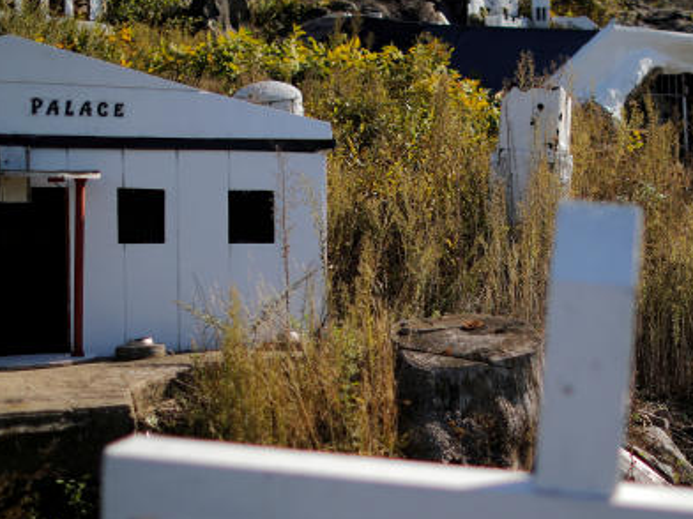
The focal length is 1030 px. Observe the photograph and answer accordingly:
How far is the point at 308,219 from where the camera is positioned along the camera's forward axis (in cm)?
727

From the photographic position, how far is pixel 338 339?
18.2 feet

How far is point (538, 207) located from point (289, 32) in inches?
506

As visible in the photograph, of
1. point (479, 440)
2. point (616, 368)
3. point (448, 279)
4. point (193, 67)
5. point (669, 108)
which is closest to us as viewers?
point (616, 368)

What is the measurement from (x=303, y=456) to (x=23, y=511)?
3.86 m

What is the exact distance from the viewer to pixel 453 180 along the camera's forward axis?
362 inches

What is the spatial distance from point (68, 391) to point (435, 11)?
22.1m

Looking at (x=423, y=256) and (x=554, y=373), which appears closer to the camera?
(x=554, y=373)

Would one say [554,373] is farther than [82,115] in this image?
No

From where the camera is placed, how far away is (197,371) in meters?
5.67

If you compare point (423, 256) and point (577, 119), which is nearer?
point (423, 256)

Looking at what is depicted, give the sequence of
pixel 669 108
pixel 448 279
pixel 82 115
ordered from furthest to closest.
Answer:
pixel 669 108 → pixel 448 279 → pixel 82 115

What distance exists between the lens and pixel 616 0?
1388 inches

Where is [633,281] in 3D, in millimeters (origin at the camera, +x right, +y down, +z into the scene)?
(372, 29, 1309)

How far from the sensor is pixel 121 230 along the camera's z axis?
23.0 feet

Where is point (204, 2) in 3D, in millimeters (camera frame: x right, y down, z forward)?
(-2439, -4431, 18401)

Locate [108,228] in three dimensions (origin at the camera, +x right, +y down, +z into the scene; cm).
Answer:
(-158, -20, 698)

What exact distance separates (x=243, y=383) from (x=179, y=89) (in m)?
2.68

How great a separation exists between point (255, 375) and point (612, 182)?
4.72 m

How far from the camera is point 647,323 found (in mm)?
7197

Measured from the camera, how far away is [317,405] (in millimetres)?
5238

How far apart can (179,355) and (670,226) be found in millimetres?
3969

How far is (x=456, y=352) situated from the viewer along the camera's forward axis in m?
5.39
